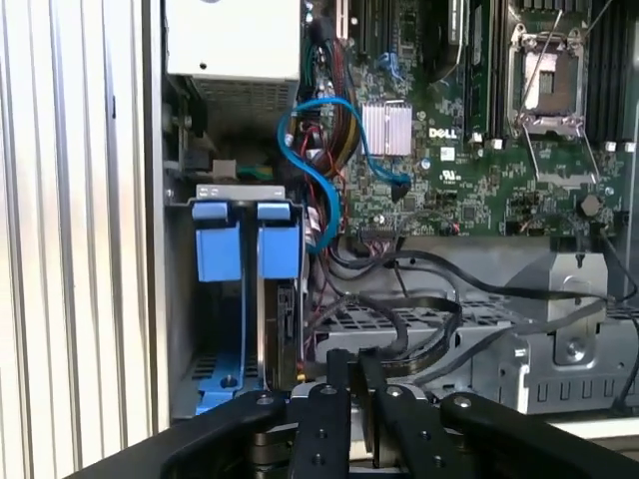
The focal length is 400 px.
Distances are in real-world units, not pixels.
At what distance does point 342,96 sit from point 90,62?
21.7cm

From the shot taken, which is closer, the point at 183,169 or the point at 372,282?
the point at 183,169

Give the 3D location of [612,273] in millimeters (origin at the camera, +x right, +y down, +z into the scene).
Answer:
(289, 29, 385)

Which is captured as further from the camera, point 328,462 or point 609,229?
point 609,229

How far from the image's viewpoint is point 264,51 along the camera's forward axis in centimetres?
18.7

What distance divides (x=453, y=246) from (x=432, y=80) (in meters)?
0.15

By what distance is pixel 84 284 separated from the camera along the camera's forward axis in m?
0.33

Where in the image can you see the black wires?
(399, 321)

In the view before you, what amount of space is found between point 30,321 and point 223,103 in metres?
0.25

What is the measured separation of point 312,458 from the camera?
0.255 ft

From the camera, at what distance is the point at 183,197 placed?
21.1 centimetres

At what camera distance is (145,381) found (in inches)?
13.57

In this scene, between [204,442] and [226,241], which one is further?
[226,241]

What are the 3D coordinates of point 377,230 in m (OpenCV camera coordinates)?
(0.052, -0.013, 0.348)

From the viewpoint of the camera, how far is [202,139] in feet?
0.76

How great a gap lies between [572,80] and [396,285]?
0.25 meters

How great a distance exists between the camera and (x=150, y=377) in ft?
1.13

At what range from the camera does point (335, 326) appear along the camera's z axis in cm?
28.3

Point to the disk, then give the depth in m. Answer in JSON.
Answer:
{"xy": [285, 329], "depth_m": 0.212}
